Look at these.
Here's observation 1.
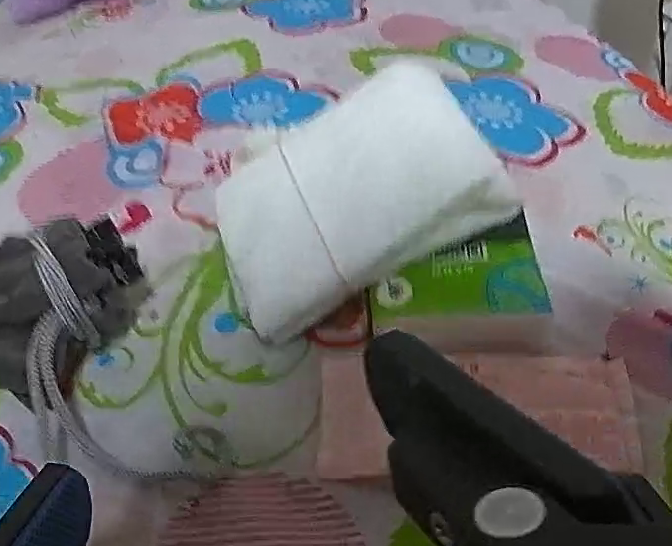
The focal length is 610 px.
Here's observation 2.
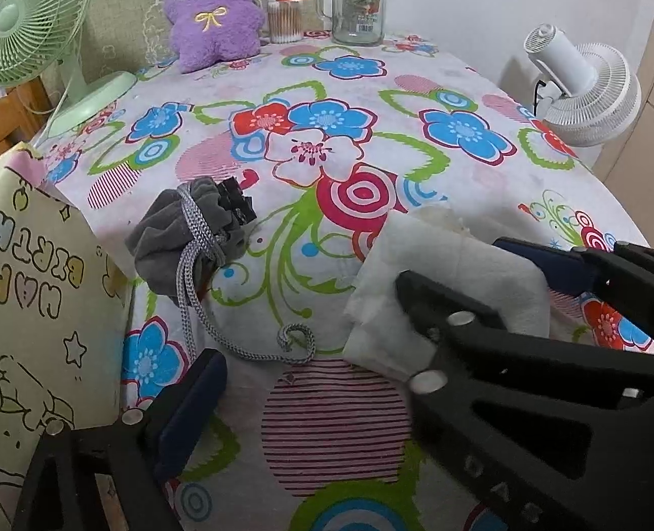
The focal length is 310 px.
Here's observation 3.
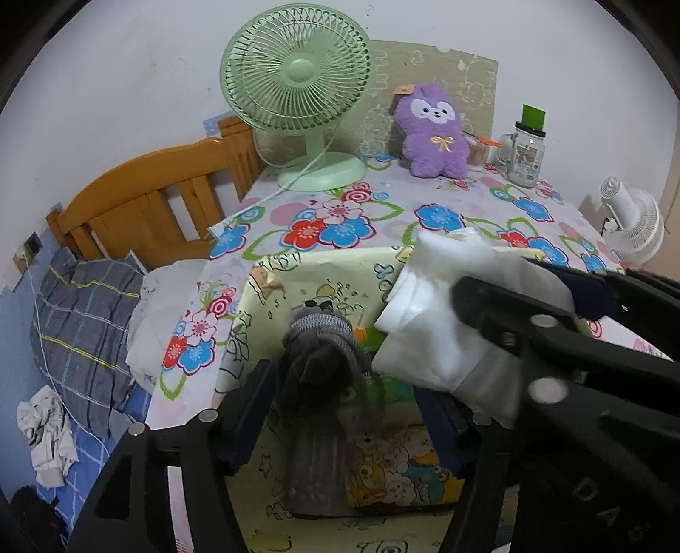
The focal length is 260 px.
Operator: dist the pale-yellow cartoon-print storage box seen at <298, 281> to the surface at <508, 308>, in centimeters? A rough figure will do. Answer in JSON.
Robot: {"estimate_cm": 12}
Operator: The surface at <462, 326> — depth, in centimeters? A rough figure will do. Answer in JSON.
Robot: {"estimate_cm": 9}
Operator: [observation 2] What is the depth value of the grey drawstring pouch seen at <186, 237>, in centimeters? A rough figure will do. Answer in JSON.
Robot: {"estimate_cm": 13}
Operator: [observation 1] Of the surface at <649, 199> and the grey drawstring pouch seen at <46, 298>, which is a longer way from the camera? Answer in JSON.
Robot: {"estimate": "surface at <649, 199>"}
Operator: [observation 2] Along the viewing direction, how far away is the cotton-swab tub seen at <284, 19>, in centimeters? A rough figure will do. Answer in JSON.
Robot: {"estimate_cm": 36}
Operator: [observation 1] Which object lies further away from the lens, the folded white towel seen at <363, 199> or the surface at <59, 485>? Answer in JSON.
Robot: {"estimate": "folded white towel seen at <363, 199>"}
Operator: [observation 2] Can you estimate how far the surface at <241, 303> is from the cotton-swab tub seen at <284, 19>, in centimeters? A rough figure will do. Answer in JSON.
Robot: {"estimate_cm": 45}
